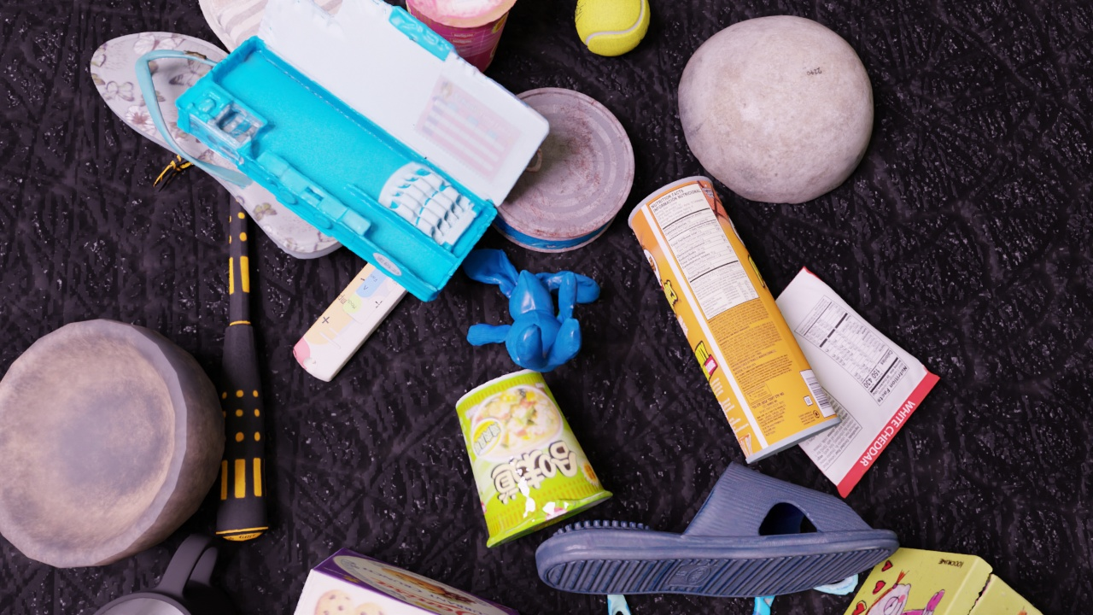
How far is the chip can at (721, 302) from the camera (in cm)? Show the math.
Edges: (663, 186), (793, 446)
Real size across the view ≈ 22.7 cm
Apparent size = √((793 - 663)² + (446 - 186)²) = 291 px
Focal length ≈ 780 px
Depth = focal length · real size / apparent size = 780 · 22.7 / 291 = 60.8 cm
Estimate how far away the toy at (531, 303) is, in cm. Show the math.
Edges: (464, 260), (594, 300)
Real size across the view ≈ 10.3 cm
Apparent size = √((594 - 464)² + (300 - 260)²) = 136 px
Depth = focal length · real size / apparent size = 780 · 10.3 / 136 = 59.1 cm
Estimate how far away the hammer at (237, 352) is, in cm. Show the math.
Edges: (189, 163), (254, 539)
Real size across the view ≈ 29.4 cm
Apparent size = √((254 - 189)² + (539 - 163)²) = 382 px
Depth = focal length · real size / apparent size = 780 · 29.4 / 382 = 60.0 cm
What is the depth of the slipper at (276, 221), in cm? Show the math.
Edges: (98, 48), (340, 245)
Real size across the view ≈ 24.2 cm
Apparent size = √((340 - 98)² + (245 - 48)²) = 312 px
Depth = focal length · real size / apparent size = 780 · 24.2 / 312 = 60.5 cm
